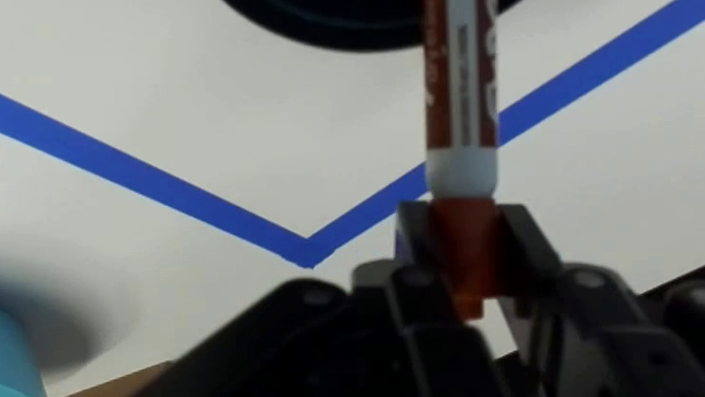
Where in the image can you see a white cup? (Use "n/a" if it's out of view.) n/a
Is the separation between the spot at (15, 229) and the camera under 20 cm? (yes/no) No.
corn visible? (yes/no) No.
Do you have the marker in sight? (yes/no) Yes.
